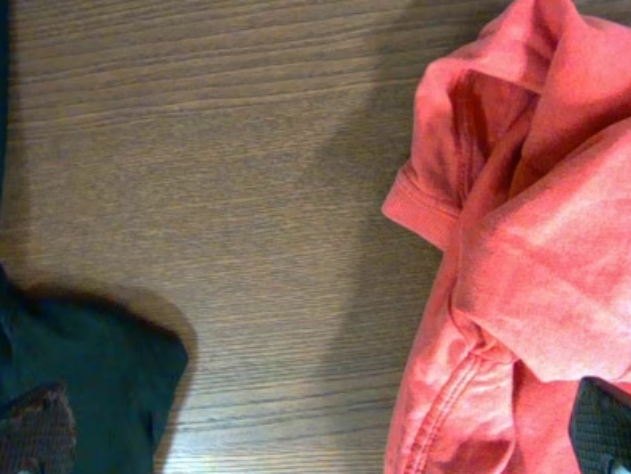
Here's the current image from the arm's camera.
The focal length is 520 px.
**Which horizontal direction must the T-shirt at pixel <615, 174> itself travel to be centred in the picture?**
Left.

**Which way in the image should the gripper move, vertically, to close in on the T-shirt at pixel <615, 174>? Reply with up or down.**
Up.

